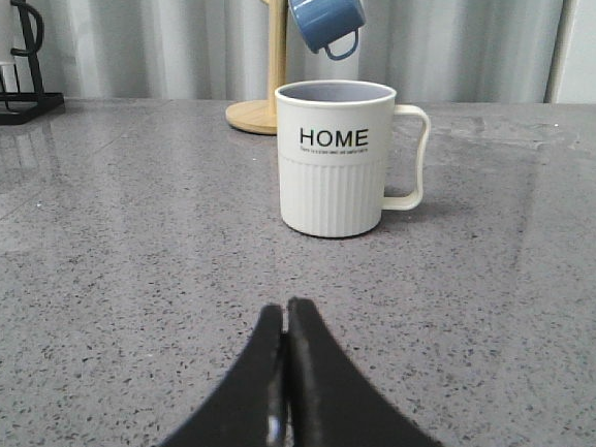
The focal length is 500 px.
**Question:** What is the distance between the camera and the cup @ [337, 157], in mm?
**Answer:** 318

**Question:** Depth to pixel [204, 310], please. Answer in mm.
**Answer:** 272

**Question:** Estimate the real-world distance between pixel [73, 123] and the cup @ [337, 157]. Answer in mm.
**Answer:** 443

**Question:** Please report the distance between the lens and pixel [9, 438]. Answer in mm.
**Answer:** 198

**Question:** From the camera, how far is pixel [73, 123], in mm?
**Answer:** 628

**Question:** What's the z-distance of pixel [95, 223] from the camera, in mm?
**Answer:** 366

